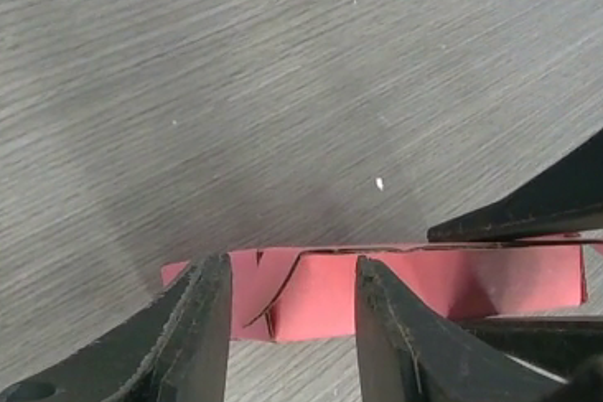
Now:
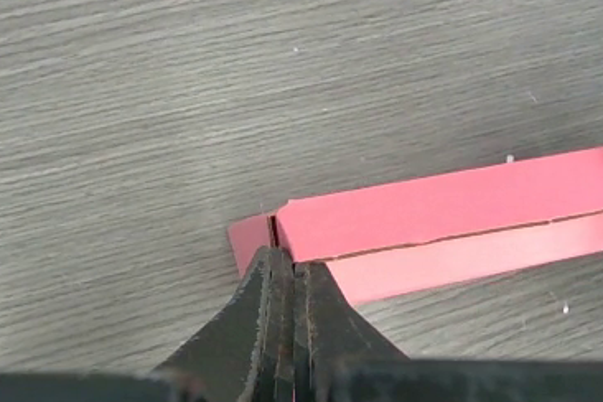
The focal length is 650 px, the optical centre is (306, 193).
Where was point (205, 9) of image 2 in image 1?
[74, 98]
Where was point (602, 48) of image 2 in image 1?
[431, 63]
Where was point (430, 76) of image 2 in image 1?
[301, 121]
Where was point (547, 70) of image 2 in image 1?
[393, 92]
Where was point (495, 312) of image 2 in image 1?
hidden
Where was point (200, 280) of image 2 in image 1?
hidden
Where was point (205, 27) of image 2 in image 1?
[79, 118]
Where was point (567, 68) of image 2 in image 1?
[408, 87]
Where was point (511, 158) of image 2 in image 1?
[380, 181]
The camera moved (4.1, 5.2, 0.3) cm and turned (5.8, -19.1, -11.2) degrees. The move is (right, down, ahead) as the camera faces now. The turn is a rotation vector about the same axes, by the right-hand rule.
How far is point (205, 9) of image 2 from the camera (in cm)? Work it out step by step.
Match in image 1: (74, 98)
Lens distortion: small
With the camera's turn undone = (74, 98) rotated by (-5.8, 19.1, 11.2) degrees = (315, 148)
Disparity in y = 148 - 9 = 139 px
Pixels from centre = 148 - 193 = -45 px
Depth = (focal length * move down - pixels from centre * move ahead) / disparity = (650 * 5.2 - (-45) * 0.3) / 139 = (3380 - (-13.5)) / 139 = 3393.5 / 139 = 24.4 cm
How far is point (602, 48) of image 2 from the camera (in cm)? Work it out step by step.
Match in image 1: (431, 63)
Lens distortion: small
With the camera's turn undone = (431, 63) rotated by (-5.8, 19.1, 11.2) degrees = (697, 170)
Disparity in y = 170 - 48 = 122 px
Pixels from centre = 170 - 193 = -23 px
Depth = (focal length * move down - pixels from centre * move ahead) / disparity = (650 * 5.2 - (-23) * 0.3) / 122 = (3380 - (-6.9)) / 122 = 3386.9 / 122 = 27.8 cm
